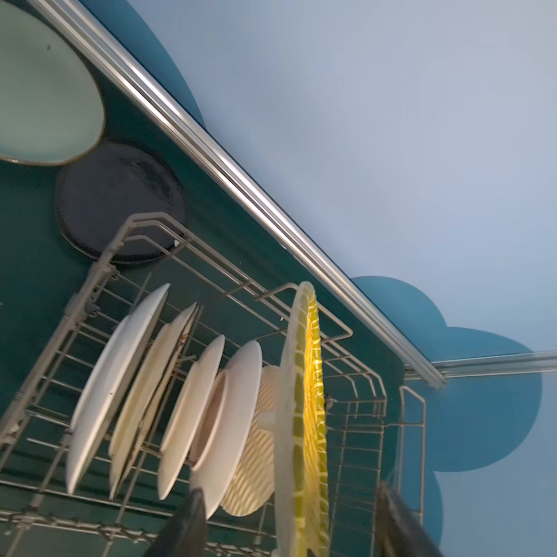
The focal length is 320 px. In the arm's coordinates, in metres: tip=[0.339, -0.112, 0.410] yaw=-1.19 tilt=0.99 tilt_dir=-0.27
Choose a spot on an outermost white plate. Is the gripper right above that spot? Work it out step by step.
Outermost white plate: pixel (132, 331)
Spot straight below the gripper: (96, 448)
Gap right in the image ≈ 0.011 m
Gap up in the image ≈ 0.081 m
Image right, in the arm's axes = (cos(yaw), sin(yaw)) = (cos(-1.19), sin(-1.19)) = (0.372, -0.928)
Image up, in the arm's axes = (-sin(yaw), cos(yaw)) = (0.928, 0.372)
Move = gap right × image right + gap up × image up = 0.011 × (0.372, -0.928) + 0.081 × (0.928, 0.372) = (0.079, 0.020) m
Target = tip + move = (0.339, -0.112) + (0.079, 0.020) = (0.418, -0.092) m
Length of the move = √(0.079² + 0.020²) = 0.081 m
Lined up (within 0.02 m)? 0.081 ≥ 0.02, so no
